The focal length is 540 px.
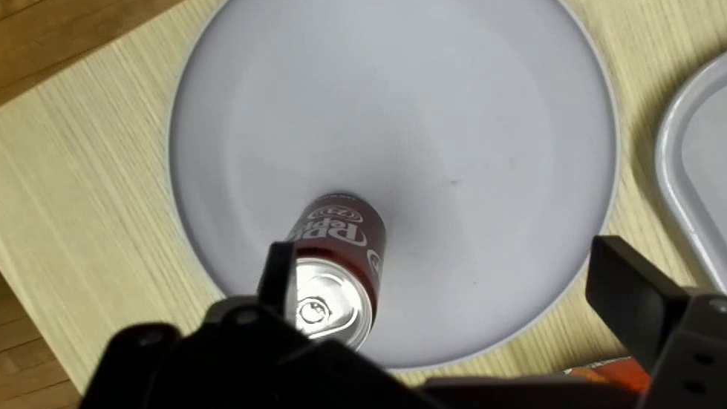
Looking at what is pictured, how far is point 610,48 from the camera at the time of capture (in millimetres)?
312

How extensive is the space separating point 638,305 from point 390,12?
226 millimetres

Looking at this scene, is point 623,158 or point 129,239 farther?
point 129,239

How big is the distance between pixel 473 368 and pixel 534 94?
7.17 inches

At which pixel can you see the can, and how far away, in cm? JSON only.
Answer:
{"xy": [347, 231], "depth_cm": 27.3}

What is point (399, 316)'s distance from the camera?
35.6 centimetres

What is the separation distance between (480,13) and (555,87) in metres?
0.06

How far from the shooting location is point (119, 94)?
1.096 feet

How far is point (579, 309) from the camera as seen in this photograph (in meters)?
0.35

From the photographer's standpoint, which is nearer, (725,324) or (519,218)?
(725,324)

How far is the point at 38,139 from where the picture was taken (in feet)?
1.13

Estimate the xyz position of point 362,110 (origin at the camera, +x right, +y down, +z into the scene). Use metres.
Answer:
(-0.001, -0.056, 0.325)

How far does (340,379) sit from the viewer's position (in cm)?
8.7

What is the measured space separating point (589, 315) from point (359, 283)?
7.39 inches

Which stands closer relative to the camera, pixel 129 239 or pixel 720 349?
pixel 720 349

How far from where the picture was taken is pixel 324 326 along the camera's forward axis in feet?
0.81

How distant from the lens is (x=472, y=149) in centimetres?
32.7

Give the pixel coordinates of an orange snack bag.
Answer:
(630, 375)

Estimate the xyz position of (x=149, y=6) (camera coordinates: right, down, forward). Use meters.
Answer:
(-0.416, -0.386, 1.033)
